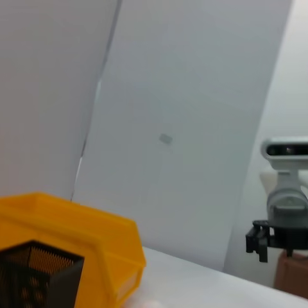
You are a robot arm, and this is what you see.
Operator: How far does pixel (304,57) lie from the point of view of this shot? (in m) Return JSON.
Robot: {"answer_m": 2.237}
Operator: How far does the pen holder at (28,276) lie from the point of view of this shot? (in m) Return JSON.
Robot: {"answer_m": 0.389}
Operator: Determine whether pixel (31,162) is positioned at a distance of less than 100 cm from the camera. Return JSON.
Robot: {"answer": true}
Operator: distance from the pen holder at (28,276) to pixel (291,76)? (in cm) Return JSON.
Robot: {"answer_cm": 251.7}
